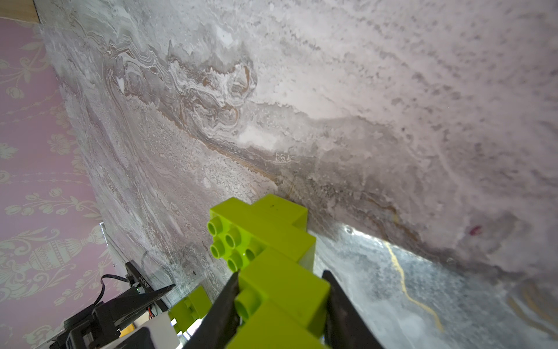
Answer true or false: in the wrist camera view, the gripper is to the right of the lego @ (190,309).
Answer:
True
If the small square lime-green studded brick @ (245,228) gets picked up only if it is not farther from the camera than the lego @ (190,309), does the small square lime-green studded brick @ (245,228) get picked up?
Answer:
Yes
